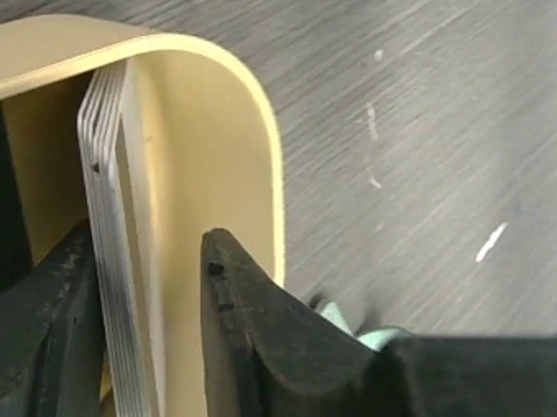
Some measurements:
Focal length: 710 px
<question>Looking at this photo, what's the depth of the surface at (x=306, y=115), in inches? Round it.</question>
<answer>9</answer>
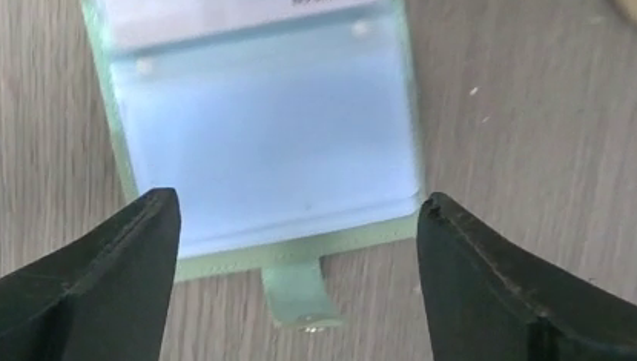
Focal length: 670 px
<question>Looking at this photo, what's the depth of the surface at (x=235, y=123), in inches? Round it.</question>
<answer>9</answer>
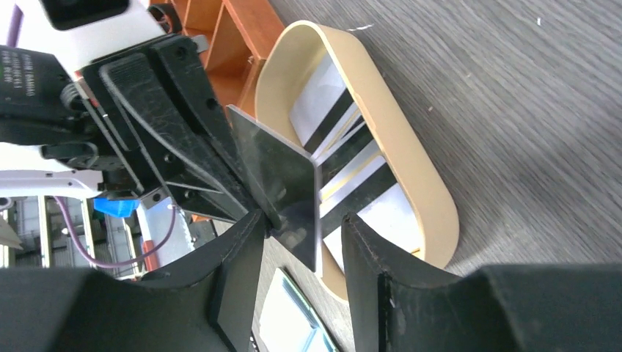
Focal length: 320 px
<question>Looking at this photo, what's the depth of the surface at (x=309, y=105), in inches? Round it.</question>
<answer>10</answer>
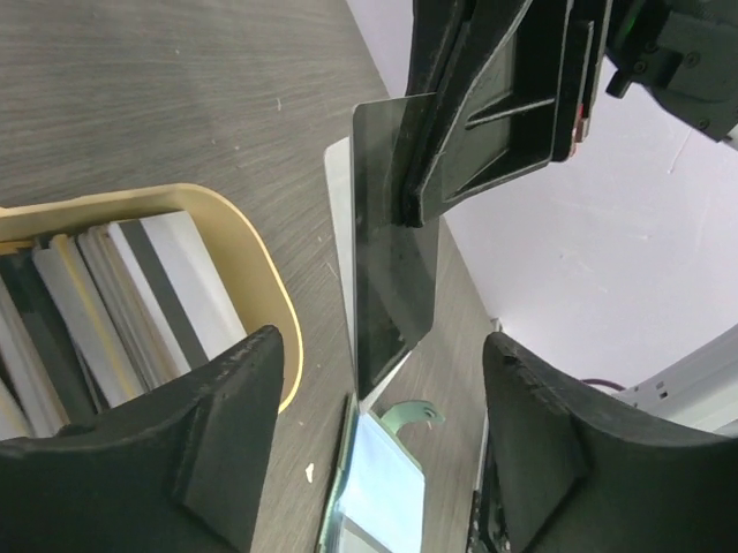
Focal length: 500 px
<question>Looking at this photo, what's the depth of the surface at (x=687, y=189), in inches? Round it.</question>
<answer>26</answer>
